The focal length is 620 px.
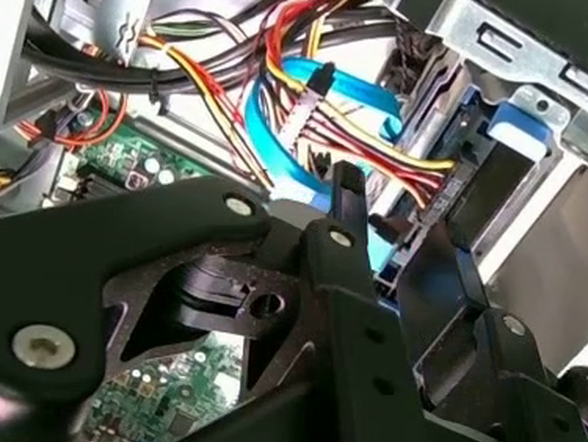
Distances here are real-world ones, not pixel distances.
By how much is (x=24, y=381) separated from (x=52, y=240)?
0.025 metres

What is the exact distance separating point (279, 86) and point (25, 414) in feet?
0.438

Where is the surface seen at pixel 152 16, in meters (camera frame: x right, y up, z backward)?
(-0.071, 0.104, -0.331)

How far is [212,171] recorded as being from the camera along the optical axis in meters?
0.354

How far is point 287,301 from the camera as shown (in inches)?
4.50

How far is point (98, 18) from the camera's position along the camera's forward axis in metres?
0.281

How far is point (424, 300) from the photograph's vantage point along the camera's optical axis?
5.90 inches

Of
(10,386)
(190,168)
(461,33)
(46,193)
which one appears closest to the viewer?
(10,386)

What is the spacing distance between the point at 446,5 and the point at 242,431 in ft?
0.387

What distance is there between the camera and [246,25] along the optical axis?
32.0cm

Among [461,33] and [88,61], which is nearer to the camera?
[461,33]

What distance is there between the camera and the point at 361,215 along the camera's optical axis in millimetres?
136

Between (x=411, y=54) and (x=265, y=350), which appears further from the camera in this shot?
(x=411, y=54)

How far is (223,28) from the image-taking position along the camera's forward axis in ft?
1.020

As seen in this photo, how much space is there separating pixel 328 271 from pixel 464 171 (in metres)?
0.087

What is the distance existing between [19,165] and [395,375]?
0.342 metres

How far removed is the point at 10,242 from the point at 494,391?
79 millimetres

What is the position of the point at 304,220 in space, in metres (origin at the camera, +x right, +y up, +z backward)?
(0.003, 0.000, -0.128)

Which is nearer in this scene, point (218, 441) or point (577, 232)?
point (218, 441)

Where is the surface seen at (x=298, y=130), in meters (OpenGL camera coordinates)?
(0.002, 0.025, -0.175)

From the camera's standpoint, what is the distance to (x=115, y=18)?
0.280 metres

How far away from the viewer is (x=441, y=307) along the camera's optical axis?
139 mm

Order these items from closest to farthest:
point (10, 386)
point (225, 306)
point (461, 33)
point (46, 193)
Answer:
point (10, 386)
point (225, 306)
point (461, 33)
point (46, 193)
